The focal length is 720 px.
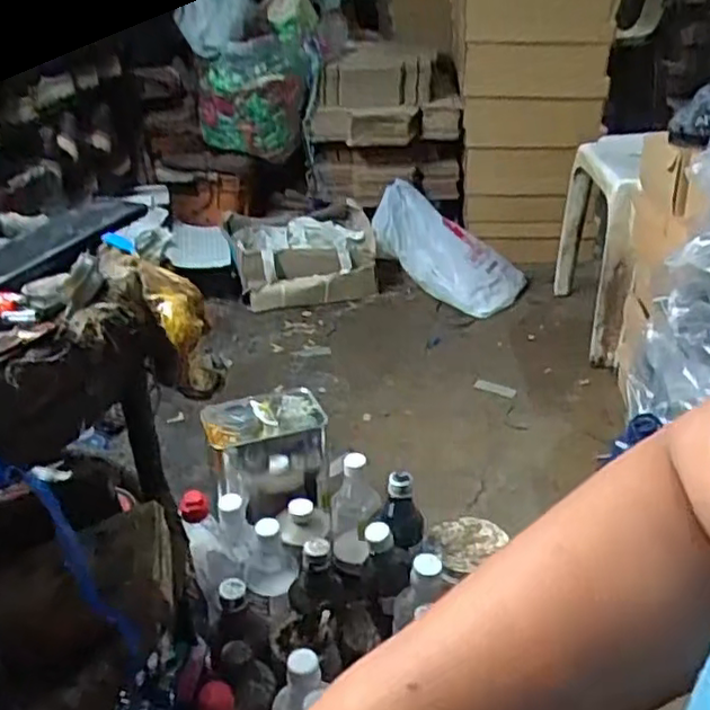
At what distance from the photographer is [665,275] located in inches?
35.06

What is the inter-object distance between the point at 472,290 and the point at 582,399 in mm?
422

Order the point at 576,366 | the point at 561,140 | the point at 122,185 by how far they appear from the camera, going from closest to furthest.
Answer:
the point at 576,366 < the point at 122,185 < the point at 561,140

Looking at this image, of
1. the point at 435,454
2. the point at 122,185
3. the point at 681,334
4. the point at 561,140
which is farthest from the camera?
the point at 561,140

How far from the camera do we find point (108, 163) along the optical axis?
5.445ft

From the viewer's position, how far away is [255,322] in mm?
1682

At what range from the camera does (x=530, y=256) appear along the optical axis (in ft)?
6.445

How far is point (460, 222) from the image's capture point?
1821 mm

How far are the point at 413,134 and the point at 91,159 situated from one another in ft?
2.455

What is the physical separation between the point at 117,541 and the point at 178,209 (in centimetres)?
145.4

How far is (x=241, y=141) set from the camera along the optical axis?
1.770 metres

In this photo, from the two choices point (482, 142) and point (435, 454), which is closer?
point (435, 454)

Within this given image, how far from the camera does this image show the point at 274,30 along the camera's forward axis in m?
1.768

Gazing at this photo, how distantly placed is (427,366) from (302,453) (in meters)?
0.514

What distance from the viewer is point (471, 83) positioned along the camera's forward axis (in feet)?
5.766

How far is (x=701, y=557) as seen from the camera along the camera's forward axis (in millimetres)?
270

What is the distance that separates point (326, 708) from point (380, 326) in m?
1.411

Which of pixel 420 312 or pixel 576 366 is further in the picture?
pixel 420 312

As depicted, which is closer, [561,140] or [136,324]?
[136,324]

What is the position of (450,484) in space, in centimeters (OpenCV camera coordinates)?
(15.7, 21.3, 118.9)

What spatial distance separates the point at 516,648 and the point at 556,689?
22 millimetres

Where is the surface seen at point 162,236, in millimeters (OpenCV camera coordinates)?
(-450, -278, 1682)

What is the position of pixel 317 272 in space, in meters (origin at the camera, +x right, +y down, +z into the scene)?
(-0.090, -0.198, 1.719)
